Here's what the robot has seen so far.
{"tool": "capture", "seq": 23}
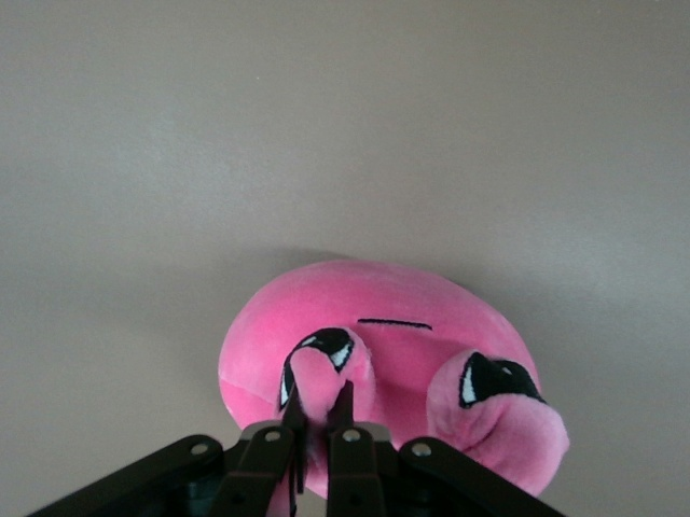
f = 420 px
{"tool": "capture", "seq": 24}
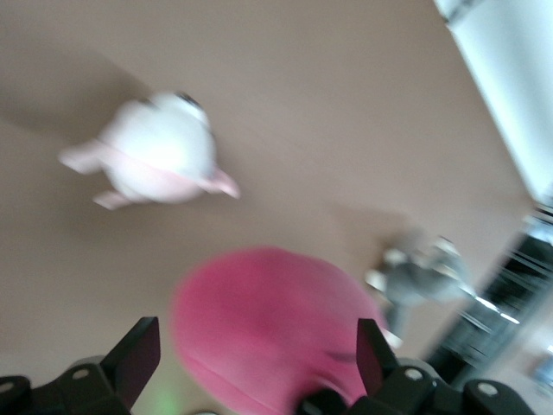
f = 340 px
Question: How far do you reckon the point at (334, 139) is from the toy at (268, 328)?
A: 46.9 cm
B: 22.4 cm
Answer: A

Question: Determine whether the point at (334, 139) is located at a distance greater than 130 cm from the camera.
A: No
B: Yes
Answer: A

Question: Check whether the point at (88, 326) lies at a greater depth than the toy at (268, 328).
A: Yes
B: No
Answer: A

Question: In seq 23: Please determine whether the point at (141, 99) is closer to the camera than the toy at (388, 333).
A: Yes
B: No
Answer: B

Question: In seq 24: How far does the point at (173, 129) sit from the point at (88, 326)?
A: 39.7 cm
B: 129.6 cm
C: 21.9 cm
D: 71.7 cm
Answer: A

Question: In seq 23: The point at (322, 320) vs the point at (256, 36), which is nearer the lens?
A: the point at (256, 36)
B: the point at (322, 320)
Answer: B

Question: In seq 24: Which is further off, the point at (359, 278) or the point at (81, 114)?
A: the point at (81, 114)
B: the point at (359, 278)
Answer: B

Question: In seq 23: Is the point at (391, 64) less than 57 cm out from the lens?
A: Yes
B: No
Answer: A

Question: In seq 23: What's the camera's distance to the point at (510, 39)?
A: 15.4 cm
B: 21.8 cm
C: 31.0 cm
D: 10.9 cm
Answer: C

